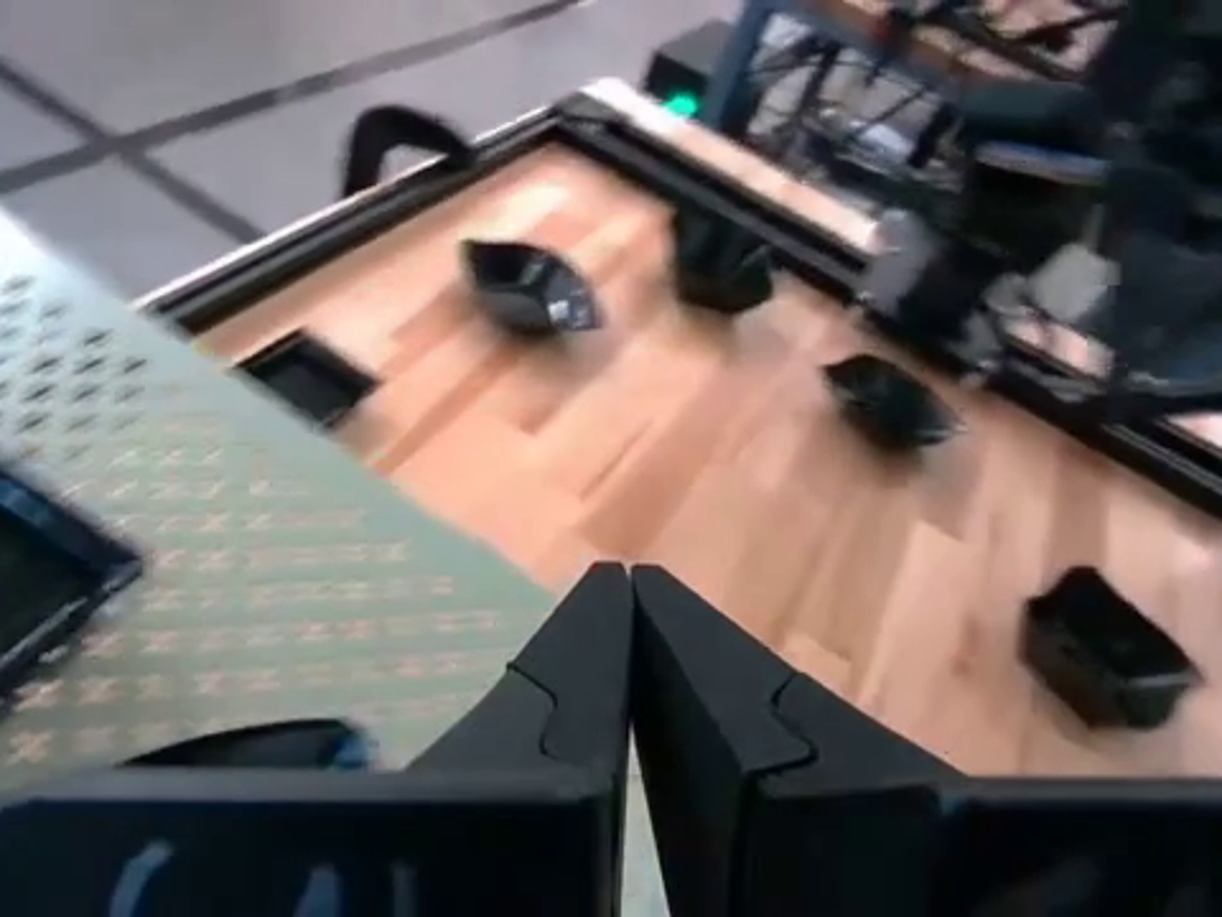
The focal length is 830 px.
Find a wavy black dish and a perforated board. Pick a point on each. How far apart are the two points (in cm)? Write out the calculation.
Wavy black dish: pixel (533, 291), depth ≈ 55.1 cm
Perforated board: pixel (316, 607), depth ≈ 20.4 cm
Difference across the image ≈ 15.7 cm
Depth difference = 55.1 − 20.4 = 34.7 cm
Straight-line distance = √(difference across the image² + depth difference²) = √(15.7² + 34.7²) = 38.1 cm
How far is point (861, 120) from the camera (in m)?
2.931
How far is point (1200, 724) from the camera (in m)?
0.486
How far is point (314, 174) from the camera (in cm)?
214.2
